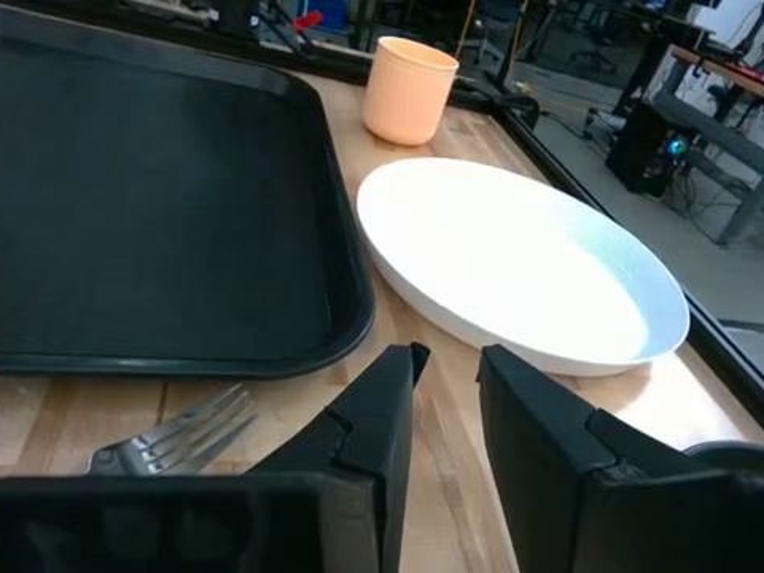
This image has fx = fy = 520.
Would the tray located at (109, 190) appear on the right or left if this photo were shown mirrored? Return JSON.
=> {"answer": "right"}
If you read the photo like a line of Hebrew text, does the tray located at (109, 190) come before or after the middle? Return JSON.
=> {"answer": "after"}
